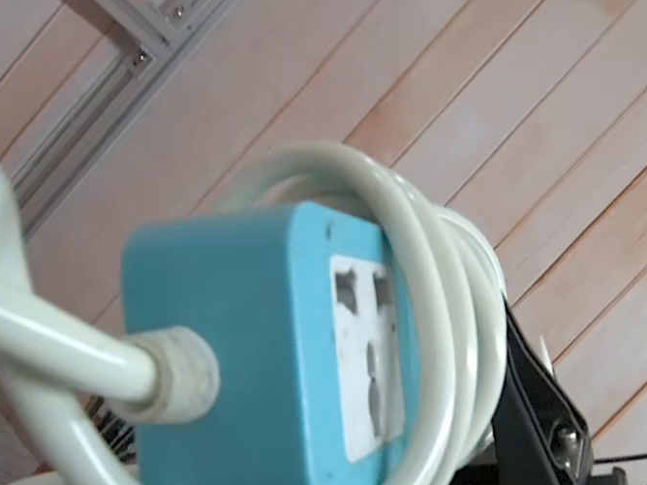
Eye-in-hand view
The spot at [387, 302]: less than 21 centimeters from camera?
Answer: yes
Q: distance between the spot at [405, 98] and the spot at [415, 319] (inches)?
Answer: 23.0
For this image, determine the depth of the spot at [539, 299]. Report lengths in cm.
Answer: 62.5
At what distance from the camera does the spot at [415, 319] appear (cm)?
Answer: 13.2
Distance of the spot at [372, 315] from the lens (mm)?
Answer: 124
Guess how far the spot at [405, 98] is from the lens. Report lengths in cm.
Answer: 69.4
